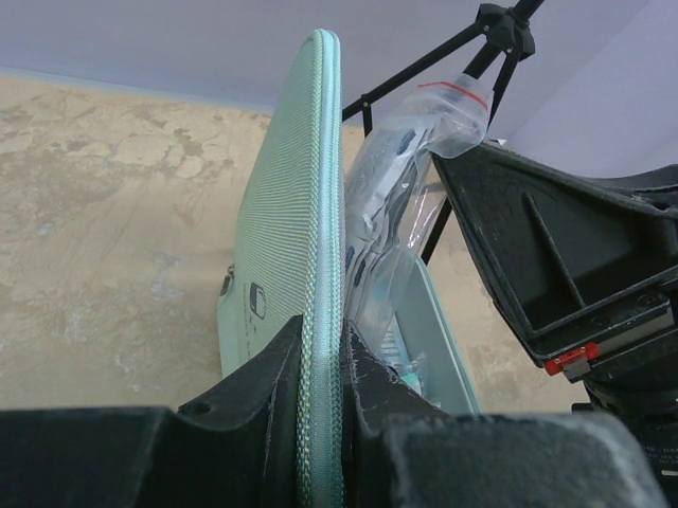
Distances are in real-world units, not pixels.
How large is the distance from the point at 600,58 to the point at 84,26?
0.851m

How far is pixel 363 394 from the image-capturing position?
0.080 meters

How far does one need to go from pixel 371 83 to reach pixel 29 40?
45.3cm

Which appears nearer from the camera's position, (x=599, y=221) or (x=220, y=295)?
(x=599, y=221)

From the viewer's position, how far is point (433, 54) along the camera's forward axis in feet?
1.411

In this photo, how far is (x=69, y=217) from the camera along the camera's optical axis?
40.7 centimetres

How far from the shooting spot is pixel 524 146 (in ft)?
3.013

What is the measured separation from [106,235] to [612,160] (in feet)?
2.749

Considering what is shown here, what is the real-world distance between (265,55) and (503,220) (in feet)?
1.723

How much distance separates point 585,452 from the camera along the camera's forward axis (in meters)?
0.031

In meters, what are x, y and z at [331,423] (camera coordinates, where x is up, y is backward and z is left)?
(-0.041, -0.102, 0.004)

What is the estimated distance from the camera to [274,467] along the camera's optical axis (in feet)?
0.235

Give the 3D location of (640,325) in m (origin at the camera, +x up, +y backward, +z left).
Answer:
(-0.025, -0.153, -0.110)

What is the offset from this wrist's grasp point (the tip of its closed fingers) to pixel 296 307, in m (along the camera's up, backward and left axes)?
(0.008, 0.016, 0.008)

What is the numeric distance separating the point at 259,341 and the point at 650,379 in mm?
170

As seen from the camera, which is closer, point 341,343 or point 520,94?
point 341,343

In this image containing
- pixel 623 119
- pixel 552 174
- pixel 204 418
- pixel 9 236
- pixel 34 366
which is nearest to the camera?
pixel 204 418

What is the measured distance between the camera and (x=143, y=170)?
1.547ft

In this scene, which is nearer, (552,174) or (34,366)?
(552,174)

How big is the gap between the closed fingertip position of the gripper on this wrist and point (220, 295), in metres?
0.307

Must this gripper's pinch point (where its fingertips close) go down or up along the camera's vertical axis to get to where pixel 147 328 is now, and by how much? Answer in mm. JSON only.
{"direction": "down", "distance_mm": 43}

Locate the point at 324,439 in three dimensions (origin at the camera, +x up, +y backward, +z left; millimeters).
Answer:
(-44, -99, 5)

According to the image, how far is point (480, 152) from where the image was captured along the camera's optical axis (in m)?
0.150

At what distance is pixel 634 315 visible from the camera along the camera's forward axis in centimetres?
15.1

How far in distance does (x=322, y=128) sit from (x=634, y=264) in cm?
13.0

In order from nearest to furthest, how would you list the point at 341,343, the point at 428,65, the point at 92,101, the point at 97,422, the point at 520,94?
the point at 97,422 → the point at 341,343 → the point at 428,65 → the point at 92,101 → the point at 520,94

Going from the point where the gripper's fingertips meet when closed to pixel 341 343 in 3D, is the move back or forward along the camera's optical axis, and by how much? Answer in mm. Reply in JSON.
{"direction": "back", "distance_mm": 33}
